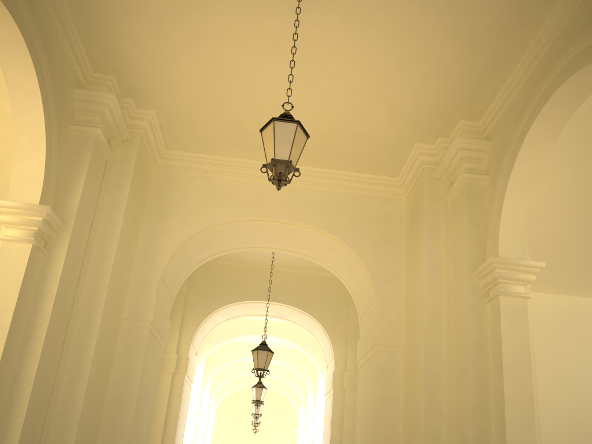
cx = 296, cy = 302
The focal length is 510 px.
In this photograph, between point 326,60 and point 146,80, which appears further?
point 146,80

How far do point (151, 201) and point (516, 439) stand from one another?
21.6 ft

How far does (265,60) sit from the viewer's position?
6.63 metres

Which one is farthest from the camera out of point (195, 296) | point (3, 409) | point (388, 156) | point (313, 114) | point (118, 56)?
point (195, 296)

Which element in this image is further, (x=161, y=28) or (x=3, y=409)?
(x=161, y=28)

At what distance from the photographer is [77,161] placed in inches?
265

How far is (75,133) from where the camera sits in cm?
687

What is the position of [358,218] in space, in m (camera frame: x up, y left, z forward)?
(1.46, -1.09, 8.83)

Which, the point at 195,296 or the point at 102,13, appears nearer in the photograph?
the point at 102,13

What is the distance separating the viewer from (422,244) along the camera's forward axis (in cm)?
774

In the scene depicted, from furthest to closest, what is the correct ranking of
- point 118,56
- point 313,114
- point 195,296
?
point 195,296 > point 313,114 > point 118,56

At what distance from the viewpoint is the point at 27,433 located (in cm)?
578

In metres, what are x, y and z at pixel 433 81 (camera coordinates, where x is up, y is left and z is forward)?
(2.94, -1.83, 6.74)

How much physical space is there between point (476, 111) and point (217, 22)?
374 cm

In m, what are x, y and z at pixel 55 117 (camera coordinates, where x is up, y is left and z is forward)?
(2.28, 2.96, 6.24)

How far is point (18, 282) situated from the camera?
5.80 metres

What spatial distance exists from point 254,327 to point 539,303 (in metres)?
9.25

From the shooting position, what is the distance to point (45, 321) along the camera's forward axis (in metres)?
6.04

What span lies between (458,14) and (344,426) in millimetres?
8866

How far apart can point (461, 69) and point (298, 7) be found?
223 centimetres

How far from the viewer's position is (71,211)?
21.3ft

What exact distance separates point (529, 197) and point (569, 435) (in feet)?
28.2

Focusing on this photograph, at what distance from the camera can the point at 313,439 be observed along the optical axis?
20.8 metres
